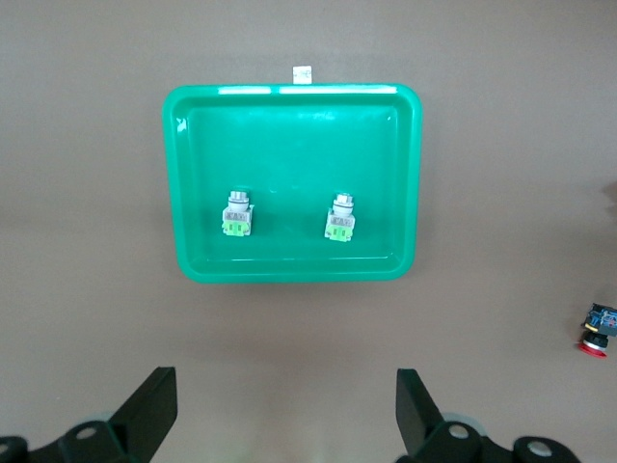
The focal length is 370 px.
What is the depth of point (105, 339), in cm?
58.1
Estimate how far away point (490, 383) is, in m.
0.617
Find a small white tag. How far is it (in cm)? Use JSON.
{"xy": [303, 72], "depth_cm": 48.9}
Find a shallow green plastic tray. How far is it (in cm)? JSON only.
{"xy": [294, 145], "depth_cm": 51.3}
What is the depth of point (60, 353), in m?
0.587
